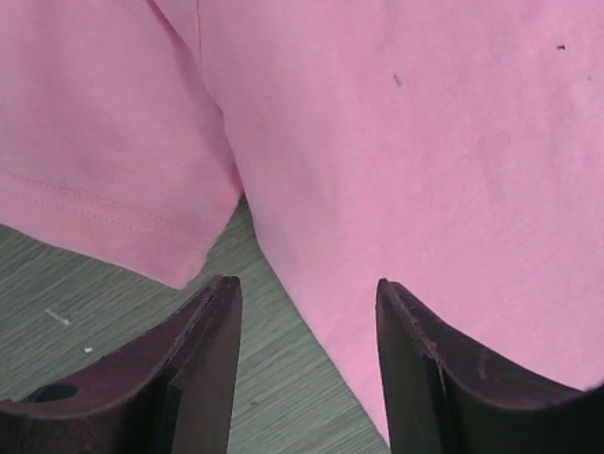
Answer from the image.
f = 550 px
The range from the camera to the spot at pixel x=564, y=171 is 20.7 centimeters.
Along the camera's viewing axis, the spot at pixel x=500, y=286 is 21.9 centimeters out.
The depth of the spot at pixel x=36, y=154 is 19.8 centimeters.
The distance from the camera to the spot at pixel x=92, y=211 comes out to 20.2 centimeters.
